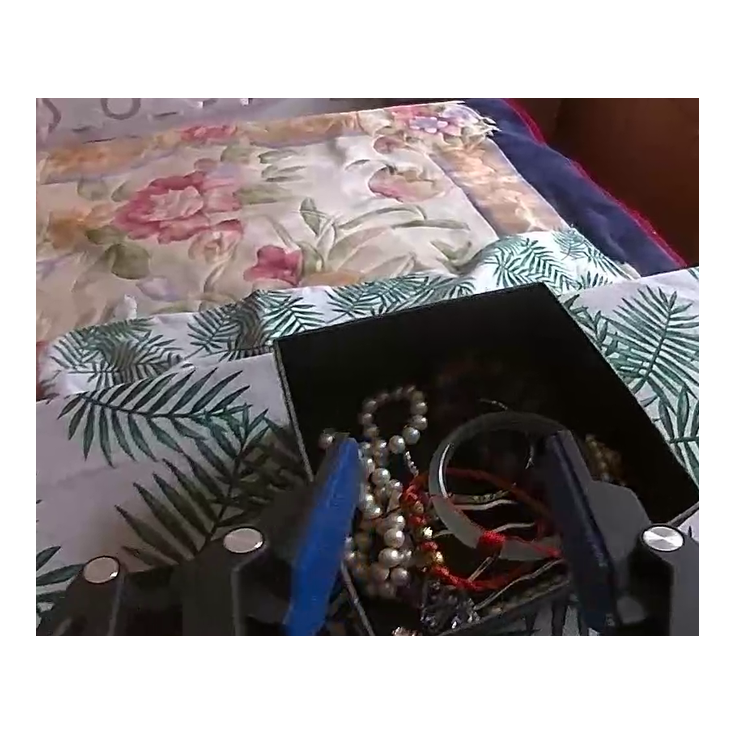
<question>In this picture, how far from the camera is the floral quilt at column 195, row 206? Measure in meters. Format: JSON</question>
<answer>{"result_m": 0.873}</answer>
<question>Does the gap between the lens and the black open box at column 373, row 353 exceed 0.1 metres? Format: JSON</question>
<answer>{"result": true}</answer>
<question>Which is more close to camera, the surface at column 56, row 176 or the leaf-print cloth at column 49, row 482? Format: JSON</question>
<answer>{"result": "leaf-print cloth at column 49, row 482"}</answer>
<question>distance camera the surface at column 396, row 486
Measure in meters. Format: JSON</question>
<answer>{"result_m": 0.198}</answer>
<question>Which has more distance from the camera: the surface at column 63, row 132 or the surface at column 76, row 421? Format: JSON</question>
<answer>{"result": "surface at column 63, row 132"}</answer>
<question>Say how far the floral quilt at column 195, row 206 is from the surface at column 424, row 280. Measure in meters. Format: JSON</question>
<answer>{"result_m": 0.477}</answer>
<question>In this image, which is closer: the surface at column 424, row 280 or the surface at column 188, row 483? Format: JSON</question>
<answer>{"result": "surface at column 188, row 483"}</answer>
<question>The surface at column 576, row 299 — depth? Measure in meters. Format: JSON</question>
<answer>{"result_m": 0.292}</answer>
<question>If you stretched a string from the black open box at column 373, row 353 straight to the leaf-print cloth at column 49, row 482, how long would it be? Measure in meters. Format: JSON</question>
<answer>{"result_m": 0.177}</answer>
